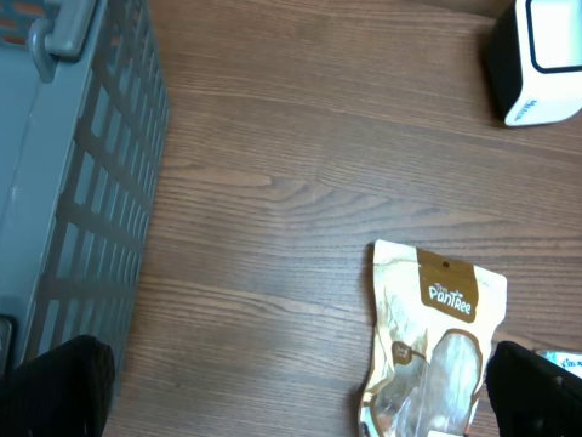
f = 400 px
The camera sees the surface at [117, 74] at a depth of 9 inches.
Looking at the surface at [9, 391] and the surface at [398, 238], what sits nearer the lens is the surface at [9, 391].
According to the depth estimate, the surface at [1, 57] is 16 inches from the camera.
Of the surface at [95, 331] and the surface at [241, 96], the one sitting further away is the surface at [241, 96].
